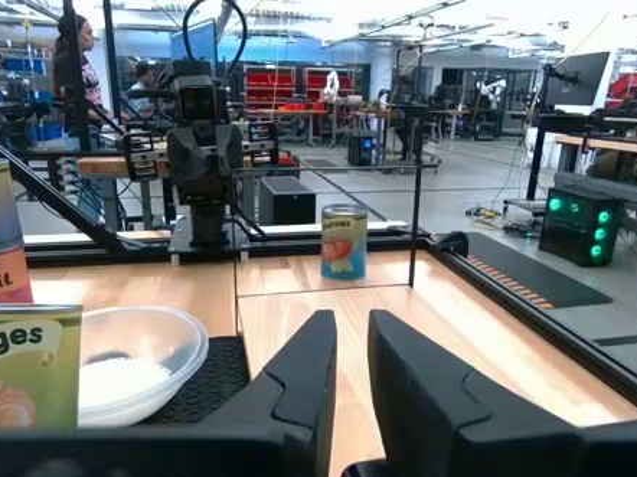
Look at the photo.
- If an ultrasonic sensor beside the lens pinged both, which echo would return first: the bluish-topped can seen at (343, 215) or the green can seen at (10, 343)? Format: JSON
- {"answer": "the green can"}
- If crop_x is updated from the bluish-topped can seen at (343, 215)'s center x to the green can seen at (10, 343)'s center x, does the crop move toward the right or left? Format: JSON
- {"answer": "left"}
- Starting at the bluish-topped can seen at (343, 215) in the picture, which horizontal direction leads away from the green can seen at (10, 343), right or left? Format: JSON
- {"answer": "right"}
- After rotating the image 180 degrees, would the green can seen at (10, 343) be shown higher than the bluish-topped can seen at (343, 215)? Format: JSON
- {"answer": "yes"}
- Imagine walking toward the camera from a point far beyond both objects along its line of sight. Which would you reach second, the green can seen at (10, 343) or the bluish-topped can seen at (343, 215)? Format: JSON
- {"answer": "the green can"}
